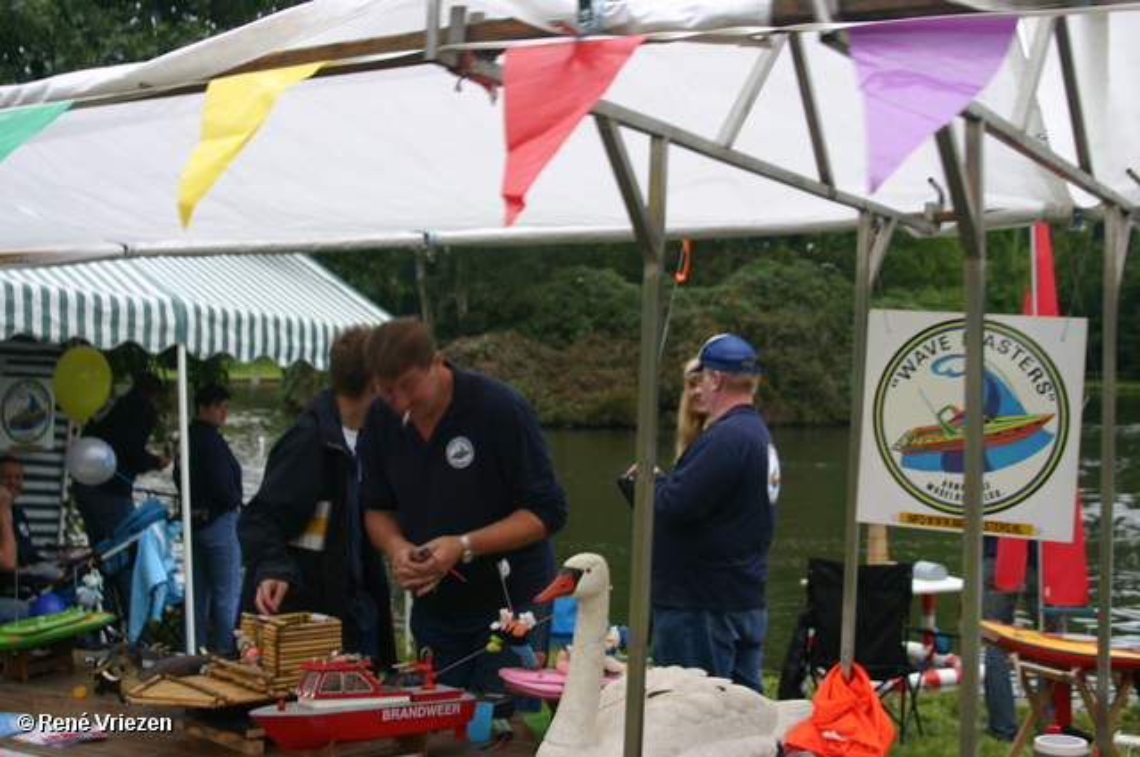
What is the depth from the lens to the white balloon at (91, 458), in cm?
688.3
